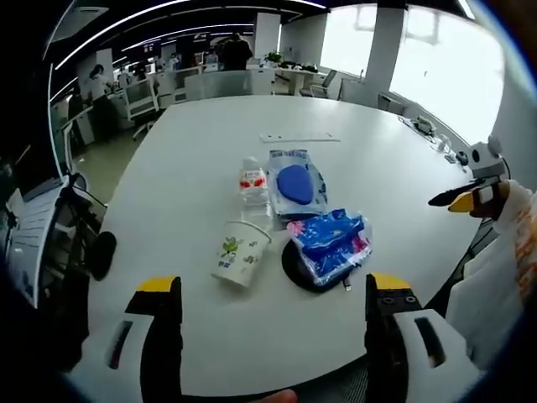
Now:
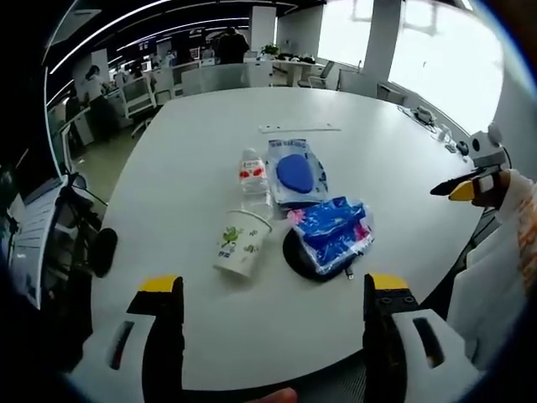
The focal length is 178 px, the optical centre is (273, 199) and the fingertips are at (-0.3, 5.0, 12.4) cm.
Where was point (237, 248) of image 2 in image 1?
[237, 258]
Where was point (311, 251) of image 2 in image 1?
[309, 263]
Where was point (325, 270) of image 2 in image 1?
[323, 282]
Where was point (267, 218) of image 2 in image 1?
[266, 229]
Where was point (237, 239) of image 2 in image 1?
[236, 250]
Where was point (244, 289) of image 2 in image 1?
[243, 298]
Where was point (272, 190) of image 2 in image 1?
[272, 200]
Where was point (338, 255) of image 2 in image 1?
[336, 267]
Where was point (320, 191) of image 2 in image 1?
[320, 202]
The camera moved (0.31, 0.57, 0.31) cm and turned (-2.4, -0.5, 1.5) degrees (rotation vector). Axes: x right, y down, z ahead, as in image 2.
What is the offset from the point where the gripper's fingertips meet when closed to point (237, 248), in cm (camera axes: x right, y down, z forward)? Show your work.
In image 1: (237, 258)
Lens distortion: small
Corrected for the turn = (237, 258) rotated by (2.4, 0.5, -1.5) degrees = (241, 251)
Disparity in x = 241 - 237 = 4 px, too small to triangulate
Estimated depth ≈ 21.4 cm
Right of the camera ≈ -4.5 cm
Down from the camera ≈ 6.1 cm
From the fingertips = (right, down, depth) - fingertips = (-4.5, 6.1, 21.4) - (-0.3, 5.0, 12.4) = (-4.2, 1.1, 9.0) cm
Between the fingers? no
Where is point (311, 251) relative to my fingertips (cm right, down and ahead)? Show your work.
In image 1: (309, 263)
Lens distortion: small
Corrected for the turn = (309, 263) rotated by (2.4, 0.5, -1.5) degrees = (312, 254)
Disparity in y = 254 - 251 = 3 px, too small to triangulate
Estimated depth ≈ 23.0 cm
Right of the camera ≈ 5.1 cm
Down from the camera ≈ 7.1 cm
From the fingertips = (right, down, depth) - fingertips = (5.1, 7.1, 23.0) - (-0.3, 5.0, 12.4) = (5.4, 2.1, 10.6) cm
Between the fingers? no
